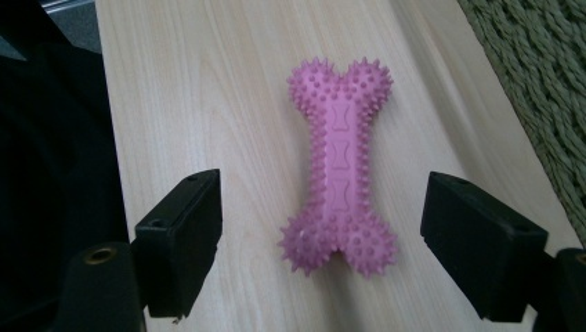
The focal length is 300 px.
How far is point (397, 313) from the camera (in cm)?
15.9
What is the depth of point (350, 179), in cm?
15.0
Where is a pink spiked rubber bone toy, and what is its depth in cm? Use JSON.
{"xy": [336, 224], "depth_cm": 14.4}
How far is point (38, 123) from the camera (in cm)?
26.4
